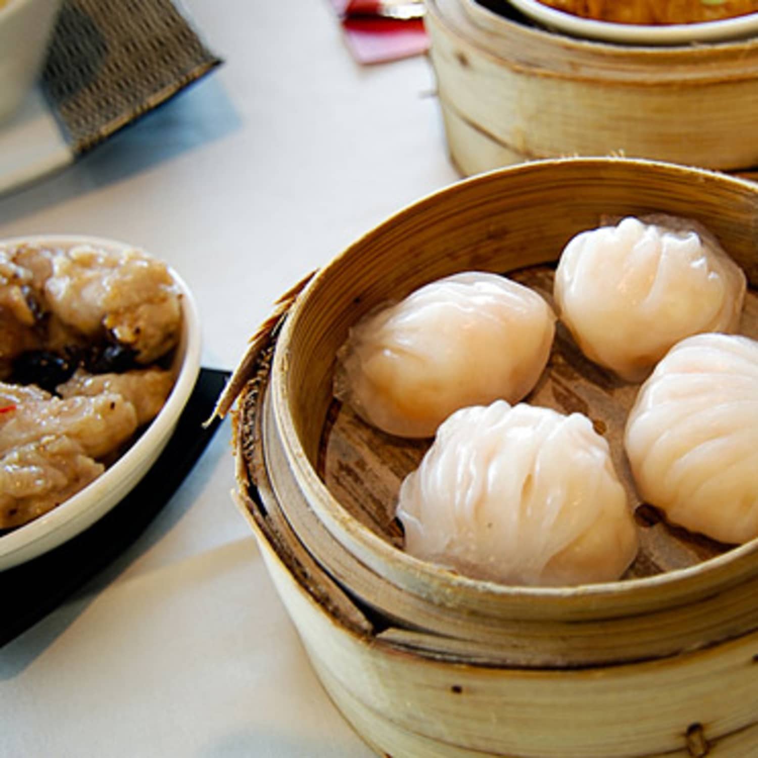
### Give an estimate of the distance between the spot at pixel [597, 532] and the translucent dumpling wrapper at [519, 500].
1.9 cm

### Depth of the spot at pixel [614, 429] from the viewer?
36.0 cm

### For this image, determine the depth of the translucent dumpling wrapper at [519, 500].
31.8 cm

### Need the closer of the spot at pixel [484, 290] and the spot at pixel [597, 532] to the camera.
The spot at pixel [597, 532]

